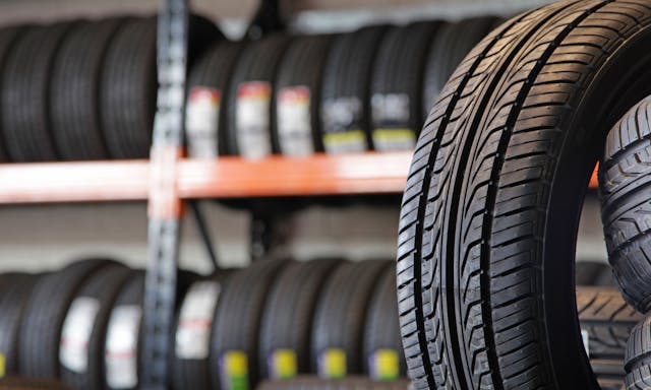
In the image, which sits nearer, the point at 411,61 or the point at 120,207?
the point at 411,61

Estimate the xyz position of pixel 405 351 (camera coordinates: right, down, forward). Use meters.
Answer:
(0.11, 0.22, 2.67)

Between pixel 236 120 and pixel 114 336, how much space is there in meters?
0.78

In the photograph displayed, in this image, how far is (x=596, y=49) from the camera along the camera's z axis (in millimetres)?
2506

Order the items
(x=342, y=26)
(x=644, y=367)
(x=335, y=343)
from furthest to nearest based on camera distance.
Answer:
(x=342, y=26), (x=335, y=343), (x=644, y=367)

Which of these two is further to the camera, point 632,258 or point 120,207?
point 120,207

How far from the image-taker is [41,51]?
641cm

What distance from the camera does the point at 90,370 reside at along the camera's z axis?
595 centimetres

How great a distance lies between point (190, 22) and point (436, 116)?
3.57 m

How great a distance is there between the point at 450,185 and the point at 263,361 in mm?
3152

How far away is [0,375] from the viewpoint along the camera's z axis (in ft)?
19.9

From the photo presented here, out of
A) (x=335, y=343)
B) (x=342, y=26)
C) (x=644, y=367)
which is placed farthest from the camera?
(x=342, y=26)

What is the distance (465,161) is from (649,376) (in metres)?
0.41

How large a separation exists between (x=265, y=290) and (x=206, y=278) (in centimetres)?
36

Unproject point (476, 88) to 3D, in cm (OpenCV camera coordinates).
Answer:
(21, -15, 266)

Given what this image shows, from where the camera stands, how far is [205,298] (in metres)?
5.87

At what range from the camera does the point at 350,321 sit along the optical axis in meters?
5.52

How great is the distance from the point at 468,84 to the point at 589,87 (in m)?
0.31

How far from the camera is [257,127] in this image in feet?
19.2

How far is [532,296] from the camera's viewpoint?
233cm

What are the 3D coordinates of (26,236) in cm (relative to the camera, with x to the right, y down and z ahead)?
(-127, 18, 814)

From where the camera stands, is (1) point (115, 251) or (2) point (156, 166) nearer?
(2) point (156, 166)

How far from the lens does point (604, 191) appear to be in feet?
8.25
